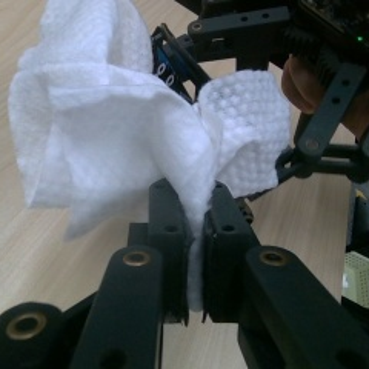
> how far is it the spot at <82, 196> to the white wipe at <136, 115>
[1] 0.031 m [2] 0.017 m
1
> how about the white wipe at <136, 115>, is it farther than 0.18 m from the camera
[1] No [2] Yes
1
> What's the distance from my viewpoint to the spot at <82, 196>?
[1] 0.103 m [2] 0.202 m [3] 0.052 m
1
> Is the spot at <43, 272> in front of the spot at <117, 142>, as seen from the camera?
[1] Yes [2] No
2
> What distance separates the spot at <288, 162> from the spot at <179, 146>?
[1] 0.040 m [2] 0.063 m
2
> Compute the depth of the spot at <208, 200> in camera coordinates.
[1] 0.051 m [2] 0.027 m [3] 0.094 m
3
